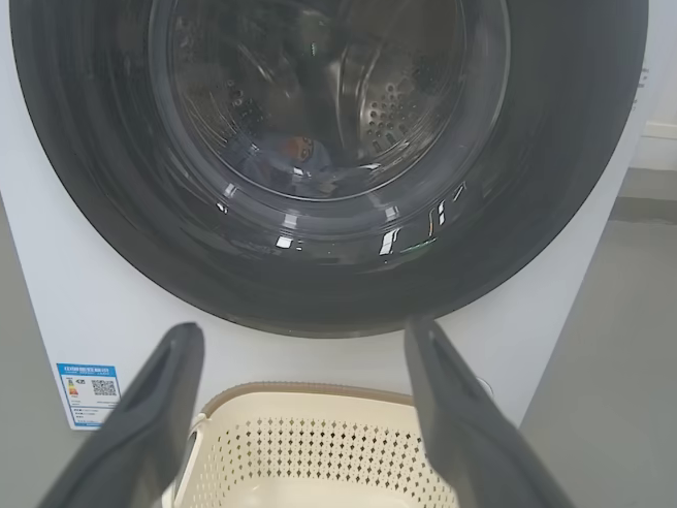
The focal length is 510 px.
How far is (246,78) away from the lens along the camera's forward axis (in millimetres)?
436

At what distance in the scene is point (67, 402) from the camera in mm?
578

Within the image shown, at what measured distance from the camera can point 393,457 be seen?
57.0cm

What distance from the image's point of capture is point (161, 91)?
41.7 cm

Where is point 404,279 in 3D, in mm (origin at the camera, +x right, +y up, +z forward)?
(60, -24, 464)

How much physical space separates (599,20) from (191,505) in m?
0.53

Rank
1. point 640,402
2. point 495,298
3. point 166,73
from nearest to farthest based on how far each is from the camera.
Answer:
point 166,73 → point 495,298 → point 640,402

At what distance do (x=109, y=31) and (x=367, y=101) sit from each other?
0.22 metres

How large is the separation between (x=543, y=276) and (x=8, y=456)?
2.101 ft

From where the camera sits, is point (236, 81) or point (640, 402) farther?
point (640, 402)

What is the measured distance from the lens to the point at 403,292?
0.47 meters

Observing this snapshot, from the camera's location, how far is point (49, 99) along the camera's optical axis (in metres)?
0.37

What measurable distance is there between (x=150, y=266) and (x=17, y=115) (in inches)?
6.70

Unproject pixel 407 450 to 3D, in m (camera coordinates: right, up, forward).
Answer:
(0.075, -0.218, 0.560)

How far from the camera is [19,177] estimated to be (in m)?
0.43

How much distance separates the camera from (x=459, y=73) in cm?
42.5

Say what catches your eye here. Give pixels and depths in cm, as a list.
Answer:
- clothes (292, 161): 47.5 cm

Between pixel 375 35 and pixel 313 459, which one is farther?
pixel 313 459
